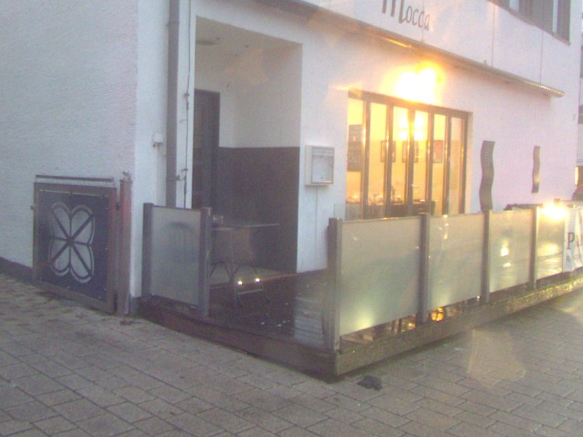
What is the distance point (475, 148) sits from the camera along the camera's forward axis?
12469 mm

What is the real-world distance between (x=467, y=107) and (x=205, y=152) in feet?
19.6

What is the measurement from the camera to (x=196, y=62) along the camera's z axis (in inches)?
253

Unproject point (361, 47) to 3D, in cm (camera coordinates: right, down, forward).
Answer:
(93, -228, 902)

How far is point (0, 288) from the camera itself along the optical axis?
280 inches

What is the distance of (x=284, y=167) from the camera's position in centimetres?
820

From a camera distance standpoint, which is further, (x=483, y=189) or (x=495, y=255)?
(x=483, y=189)

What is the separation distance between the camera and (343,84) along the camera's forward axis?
8.71 metres

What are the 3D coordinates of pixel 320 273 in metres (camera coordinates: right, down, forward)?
(0.33, 0.68, 8.44)

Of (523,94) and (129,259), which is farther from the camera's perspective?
(523,94)

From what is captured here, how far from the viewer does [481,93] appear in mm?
12398

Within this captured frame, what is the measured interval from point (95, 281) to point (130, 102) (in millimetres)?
1770

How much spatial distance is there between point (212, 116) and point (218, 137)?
0.95 ft

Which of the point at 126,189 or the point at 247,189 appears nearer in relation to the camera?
the point at 126,189

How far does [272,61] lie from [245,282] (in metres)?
2.93

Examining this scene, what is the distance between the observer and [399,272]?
5.57 metres

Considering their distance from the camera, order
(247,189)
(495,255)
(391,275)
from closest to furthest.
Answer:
(391,275) → (495,255) → (247,189)

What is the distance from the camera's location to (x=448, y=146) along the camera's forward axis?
11916 millimetres

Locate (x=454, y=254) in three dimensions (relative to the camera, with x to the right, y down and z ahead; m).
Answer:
(1.47, 0.31, 6.41)

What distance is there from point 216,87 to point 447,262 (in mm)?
3717

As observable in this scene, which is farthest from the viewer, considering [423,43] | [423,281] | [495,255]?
[423,43]

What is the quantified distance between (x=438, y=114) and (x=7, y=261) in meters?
8.85

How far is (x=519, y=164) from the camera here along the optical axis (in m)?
14.3
